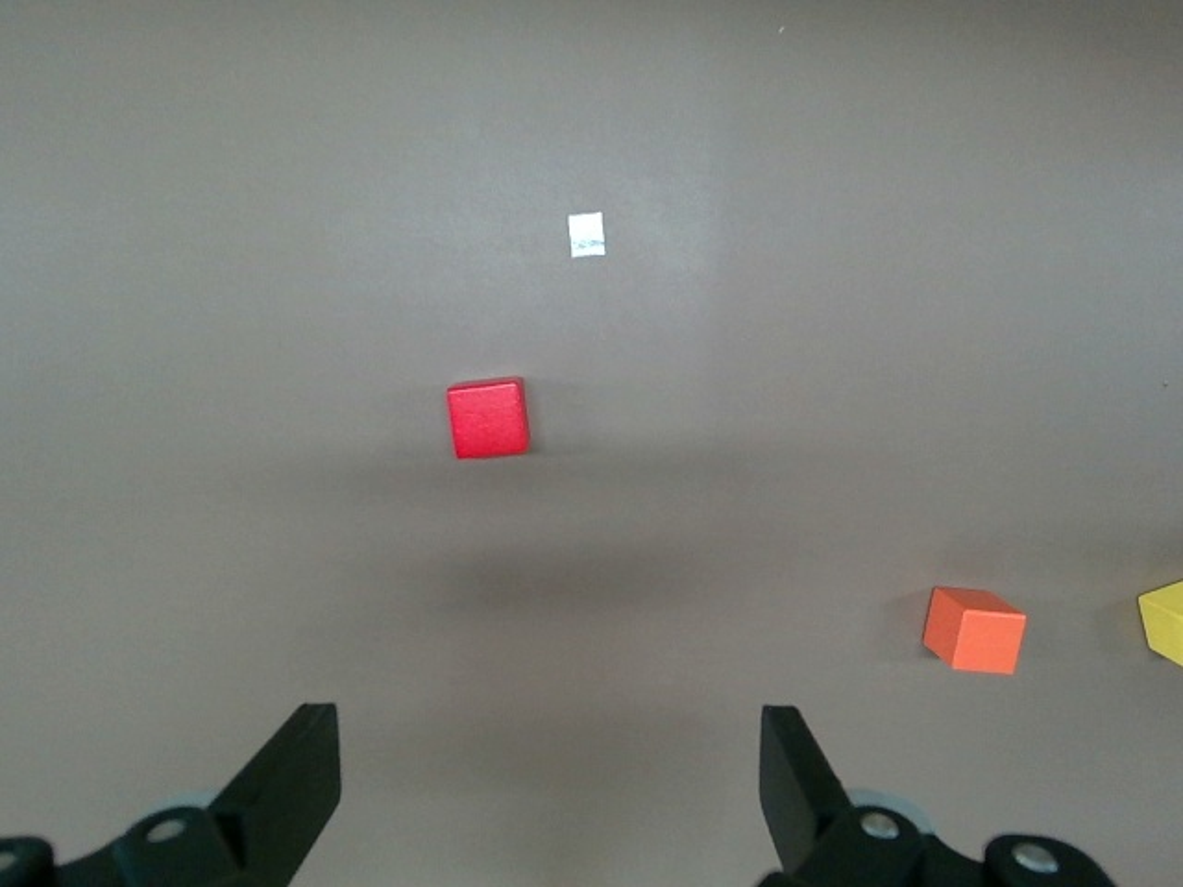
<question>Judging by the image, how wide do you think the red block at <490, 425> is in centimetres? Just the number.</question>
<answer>5.0</answer>
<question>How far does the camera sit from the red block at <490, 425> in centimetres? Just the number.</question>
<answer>48.9</answer>
